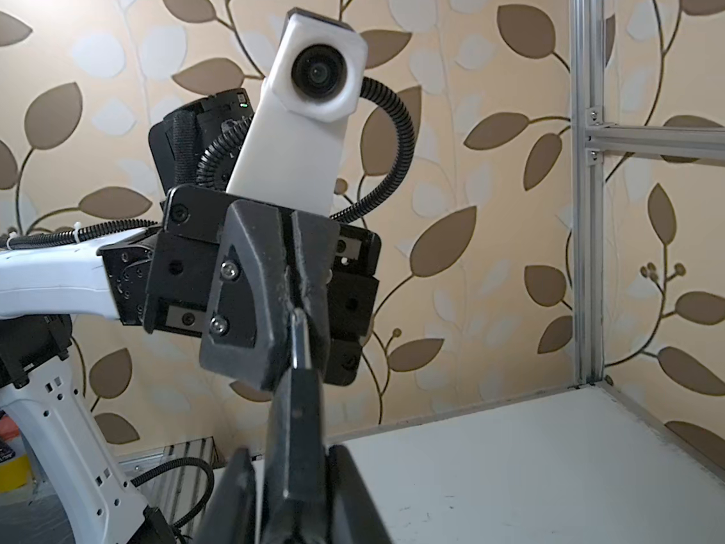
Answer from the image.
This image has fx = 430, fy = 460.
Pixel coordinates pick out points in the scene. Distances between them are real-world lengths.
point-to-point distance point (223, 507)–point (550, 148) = 33.1 inches
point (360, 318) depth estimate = 8.4 inches
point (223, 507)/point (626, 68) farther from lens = Point (626, 68)
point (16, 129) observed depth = 22.6 inches
